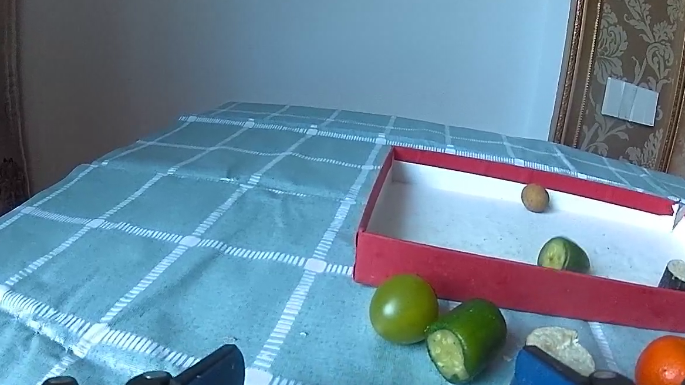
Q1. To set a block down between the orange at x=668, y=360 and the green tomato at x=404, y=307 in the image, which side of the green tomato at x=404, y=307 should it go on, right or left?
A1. Right

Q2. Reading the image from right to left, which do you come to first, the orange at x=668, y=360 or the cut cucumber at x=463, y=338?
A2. The orange

